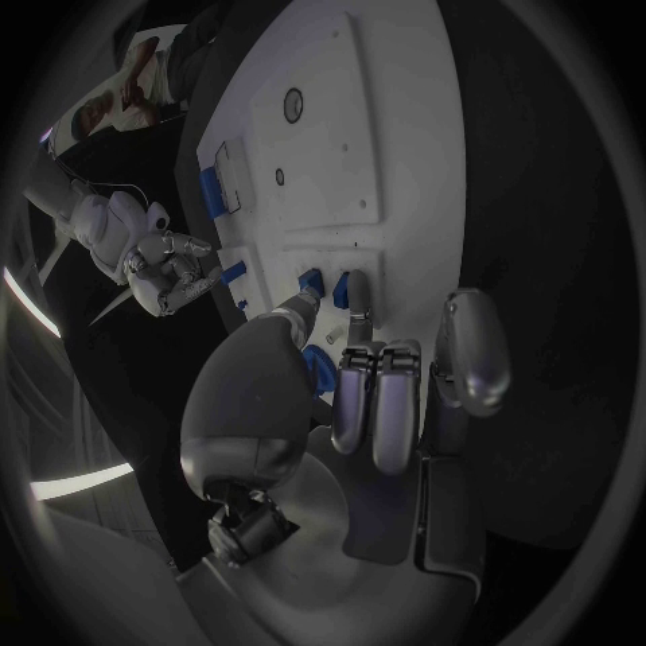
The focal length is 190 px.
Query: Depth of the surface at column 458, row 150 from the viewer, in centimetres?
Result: 6.2 cm
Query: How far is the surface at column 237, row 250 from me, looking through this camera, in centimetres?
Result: 24.9 cm
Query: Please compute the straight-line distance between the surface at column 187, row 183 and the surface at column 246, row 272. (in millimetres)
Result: 369 mm
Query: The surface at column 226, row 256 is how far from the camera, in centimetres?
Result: 28.9 cm
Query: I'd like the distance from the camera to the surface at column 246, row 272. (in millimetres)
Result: 255 mm
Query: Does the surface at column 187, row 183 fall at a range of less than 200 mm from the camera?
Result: No
